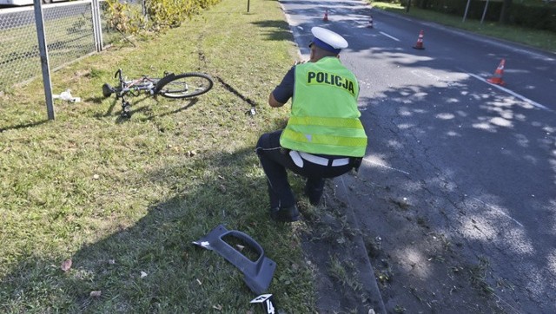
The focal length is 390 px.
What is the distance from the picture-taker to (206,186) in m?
3.79

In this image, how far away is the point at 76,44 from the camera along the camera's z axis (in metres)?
8.05

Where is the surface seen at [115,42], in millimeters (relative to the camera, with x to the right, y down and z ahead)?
(-3884, -2759, 9398)

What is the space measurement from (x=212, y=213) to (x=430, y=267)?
6.02ft

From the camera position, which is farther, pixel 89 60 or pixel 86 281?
pixel 89 60

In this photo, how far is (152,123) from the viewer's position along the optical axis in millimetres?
5035

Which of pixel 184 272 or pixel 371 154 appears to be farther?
pixel 371 154

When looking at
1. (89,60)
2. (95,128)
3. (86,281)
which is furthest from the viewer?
(89,60)

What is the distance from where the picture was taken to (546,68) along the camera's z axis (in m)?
10.8

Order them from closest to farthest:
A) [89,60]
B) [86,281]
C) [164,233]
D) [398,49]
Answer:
[86,281], [164,233], [89,60], [398,49]

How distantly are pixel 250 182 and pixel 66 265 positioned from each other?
176 cm

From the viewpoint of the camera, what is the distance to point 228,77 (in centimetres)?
742

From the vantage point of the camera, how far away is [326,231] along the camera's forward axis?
3350 mm

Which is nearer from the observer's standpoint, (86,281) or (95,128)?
(86,281)

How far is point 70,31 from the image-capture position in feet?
26.2

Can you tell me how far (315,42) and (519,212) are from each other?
271 cm

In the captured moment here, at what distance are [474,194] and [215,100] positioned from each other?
3.86 m

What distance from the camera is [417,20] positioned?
24219 millimetres

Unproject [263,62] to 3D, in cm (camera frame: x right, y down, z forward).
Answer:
(-33, -216, 891)

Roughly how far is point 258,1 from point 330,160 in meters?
27.4

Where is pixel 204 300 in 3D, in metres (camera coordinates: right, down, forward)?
(-0.47, 0.92, 2.52)

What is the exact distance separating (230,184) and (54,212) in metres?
1.52

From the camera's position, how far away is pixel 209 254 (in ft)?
9.44
